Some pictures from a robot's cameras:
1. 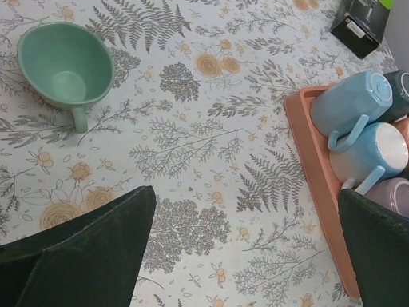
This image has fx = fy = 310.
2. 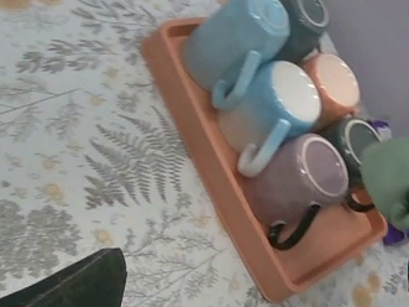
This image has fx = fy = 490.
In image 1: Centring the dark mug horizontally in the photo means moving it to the left.
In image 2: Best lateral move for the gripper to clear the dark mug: left.
